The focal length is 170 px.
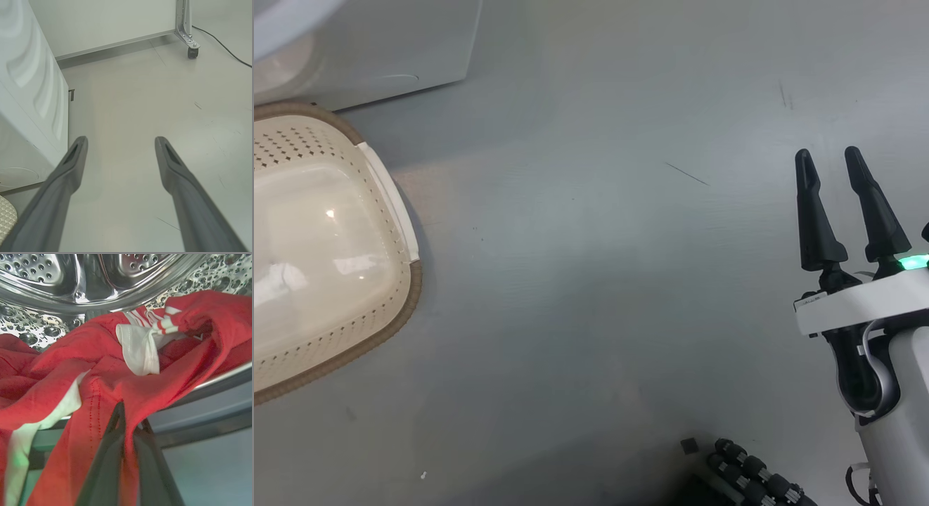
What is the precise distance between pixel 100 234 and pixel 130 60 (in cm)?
68.6

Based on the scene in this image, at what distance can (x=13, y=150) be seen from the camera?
303mm

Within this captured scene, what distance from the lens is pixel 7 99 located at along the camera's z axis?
0.246 metres

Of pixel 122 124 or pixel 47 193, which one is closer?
pixel 47 193

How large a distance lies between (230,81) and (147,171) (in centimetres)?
44.6

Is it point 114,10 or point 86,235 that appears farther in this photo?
point 114,10

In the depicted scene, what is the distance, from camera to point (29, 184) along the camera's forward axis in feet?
1.360

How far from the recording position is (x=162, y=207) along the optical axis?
38.0cm

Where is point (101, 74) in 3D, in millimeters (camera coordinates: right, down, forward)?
(-110, -227, 754)

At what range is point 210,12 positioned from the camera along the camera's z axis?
1013 mm

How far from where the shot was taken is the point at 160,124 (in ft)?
1.744

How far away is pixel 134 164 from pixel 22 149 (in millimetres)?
264

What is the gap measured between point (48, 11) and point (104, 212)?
0.715 metres

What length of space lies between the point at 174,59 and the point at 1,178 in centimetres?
74.1

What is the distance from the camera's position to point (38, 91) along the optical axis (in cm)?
37.0

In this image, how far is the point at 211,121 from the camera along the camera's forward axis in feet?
1.699

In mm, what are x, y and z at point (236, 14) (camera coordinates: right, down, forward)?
(594, -597, 942)

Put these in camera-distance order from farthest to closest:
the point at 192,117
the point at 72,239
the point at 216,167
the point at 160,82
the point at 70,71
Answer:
1. the point at 70,71
2. the point at 160,82
3. the point at 192,117
4. the point at 216,167
5. the point at 72,239

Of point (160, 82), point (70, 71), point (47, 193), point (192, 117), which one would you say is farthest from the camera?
point (70, 71)

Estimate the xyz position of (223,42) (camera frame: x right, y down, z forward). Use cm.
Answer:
(42.7, -36.4, 77.6)

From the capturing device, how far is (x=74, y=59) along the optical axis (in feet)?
2.848

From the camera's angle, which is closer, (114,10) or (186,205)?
(186,205)

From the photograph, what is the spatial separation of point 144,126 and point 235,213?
0.979 feet
